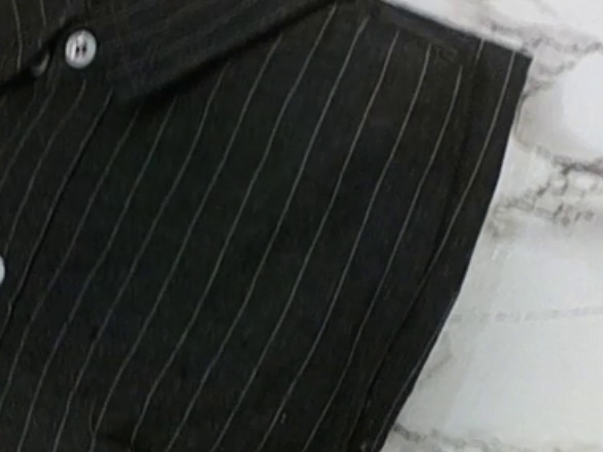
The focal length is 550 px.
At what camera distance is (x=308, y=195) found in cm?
15.7

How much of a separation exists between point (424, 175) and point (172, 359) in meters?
0.09

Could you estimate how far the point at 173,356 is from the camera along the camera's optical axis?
0.15 meters

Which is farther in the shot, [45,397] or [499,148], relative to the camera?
[499,148]

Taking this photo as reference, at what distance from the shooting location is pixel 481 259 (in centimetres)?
17.5

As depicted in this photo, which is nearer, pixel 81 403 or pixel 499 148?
pixel 81 403

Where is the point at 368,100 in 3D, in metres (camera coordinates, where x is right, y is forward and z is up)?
(0.021, 0.160, 0.037)

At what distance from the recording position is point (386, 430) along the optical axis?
16.0 centimetres

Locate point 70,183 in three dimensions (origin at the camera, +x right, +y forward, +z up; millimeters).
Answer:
(-74, 164, 14)

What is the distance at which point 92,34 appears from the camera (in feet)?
0.56

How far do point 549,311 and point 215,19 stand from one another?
0.475 feet

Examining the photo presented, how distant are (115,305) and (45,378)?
0.109 feet

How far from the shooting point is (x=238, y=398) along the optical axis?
150 millimetres

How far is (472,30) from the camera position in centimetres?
19.1

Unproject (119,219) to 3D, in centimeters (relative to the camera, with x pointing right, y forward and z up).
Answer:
(-5.6, 16.1, 0.2)

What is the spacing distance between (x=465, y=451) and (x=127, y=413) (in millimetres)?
108

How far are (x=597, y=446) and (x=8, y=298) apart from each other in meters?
0.20

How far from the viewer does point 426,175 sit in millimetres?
158

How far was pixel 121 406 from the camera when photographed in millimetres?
149
